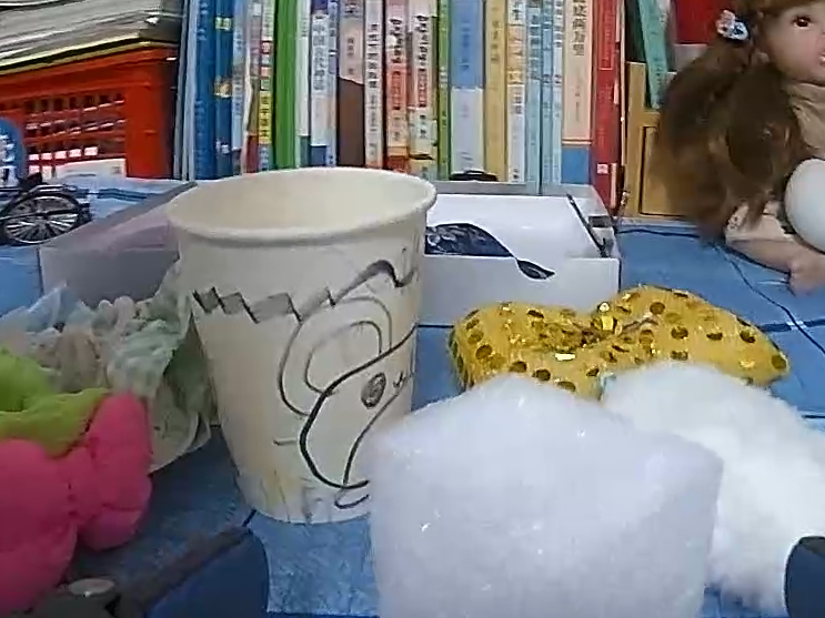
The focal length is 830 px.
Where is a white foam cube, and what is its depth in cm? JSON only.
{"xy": [540, 520], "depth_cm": 12.8}
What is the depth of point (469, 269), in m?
0.370
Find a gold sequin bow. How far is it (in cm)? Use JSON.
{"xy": [617, 337], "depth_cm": 27.7}
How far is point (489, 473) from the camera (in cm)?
13.7
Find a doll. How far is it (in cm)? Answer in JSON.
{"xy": [801, 99], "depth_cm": 52.6}
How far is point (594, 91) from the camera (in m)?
0.636
